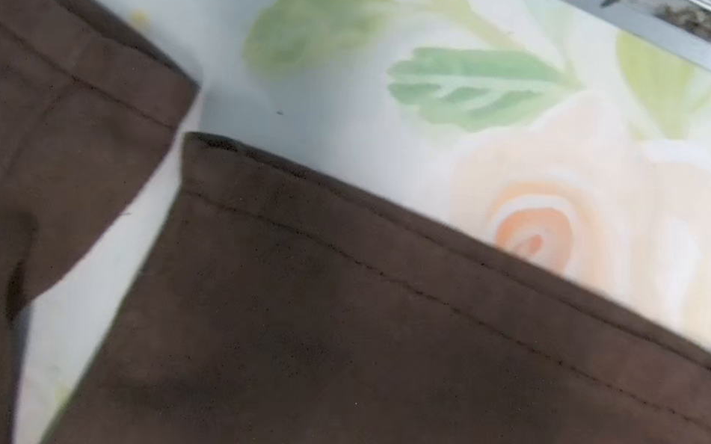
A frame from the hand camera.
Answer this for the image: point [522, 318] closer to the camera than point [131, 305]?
yes
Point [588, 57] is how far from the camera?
About 12.8 cm.
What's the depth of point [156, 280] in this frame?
Estimated at 15.3 cm.
